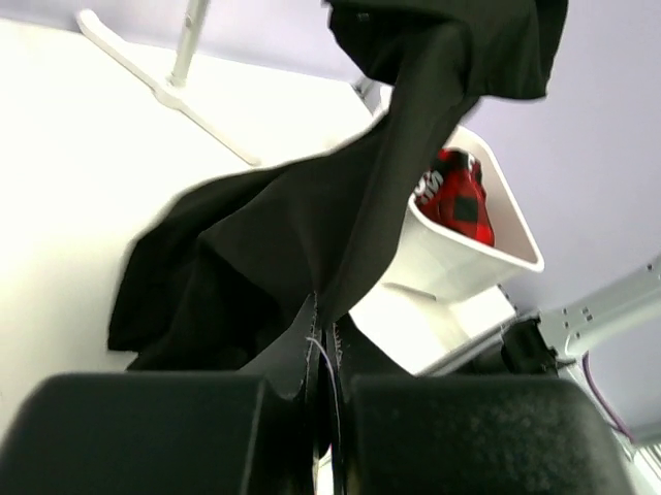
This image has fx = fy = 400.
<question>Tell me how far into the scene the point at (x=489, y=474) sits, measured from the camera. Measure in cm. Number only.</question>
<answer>3.0</answer>
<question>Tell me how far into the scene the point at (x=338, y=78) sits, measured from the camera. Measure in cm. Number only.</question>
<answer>105.8</answer>
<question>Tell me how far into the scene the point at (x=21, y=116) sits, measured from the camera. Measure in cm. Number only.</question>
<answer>49.5</answer>
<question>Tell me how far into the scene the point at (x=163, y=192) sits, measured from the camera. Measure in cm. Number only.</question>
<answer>54.0</answer>
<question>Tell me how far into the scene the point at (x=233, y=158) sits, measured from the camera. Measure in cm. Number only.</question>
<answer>65.5</answer>
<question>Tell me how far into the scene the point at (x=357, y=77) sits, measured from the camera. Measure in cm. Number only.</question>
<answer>109.1</answer>
